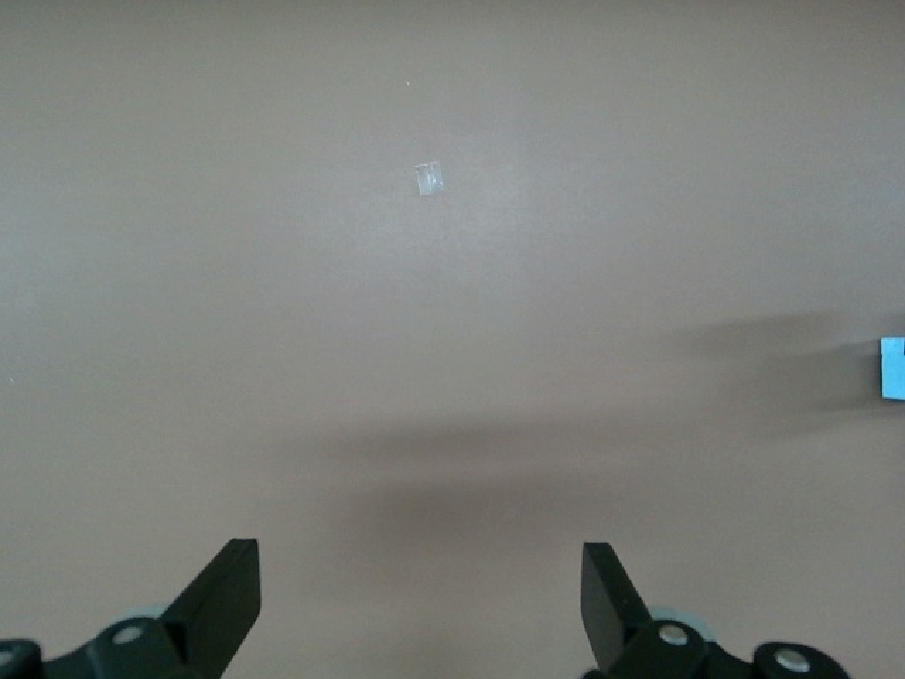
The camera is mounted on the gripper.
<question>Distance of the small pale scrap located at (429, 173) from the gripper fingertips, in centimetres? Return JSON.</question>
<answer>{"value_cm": 43.6}</answer>
